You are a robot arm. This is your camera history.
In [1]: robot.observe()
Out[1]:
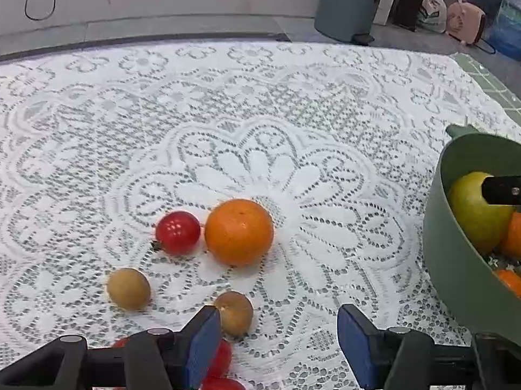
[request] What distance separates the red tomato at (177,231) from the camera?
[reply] Estimated at 0.267 metres.
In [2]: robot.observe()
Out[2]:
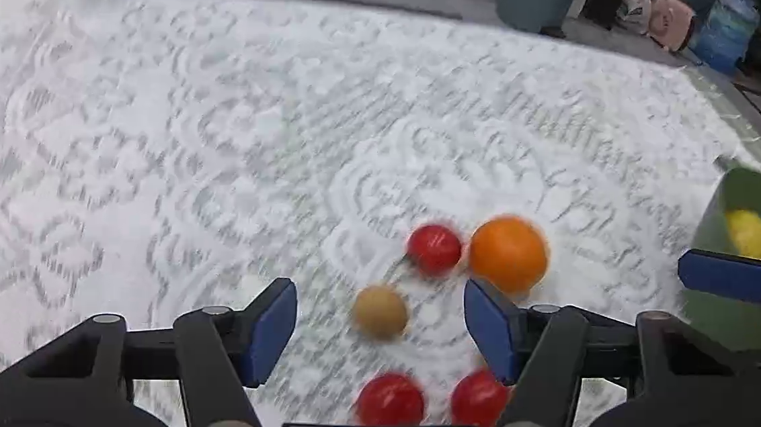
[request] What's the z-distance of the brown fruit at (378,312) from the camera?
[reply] The camera is 0.237 metres from the brown fruit at (378,312).
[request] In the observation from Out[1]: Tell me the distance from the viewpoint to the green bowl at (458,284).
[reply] About 0.247 metres from the camera.
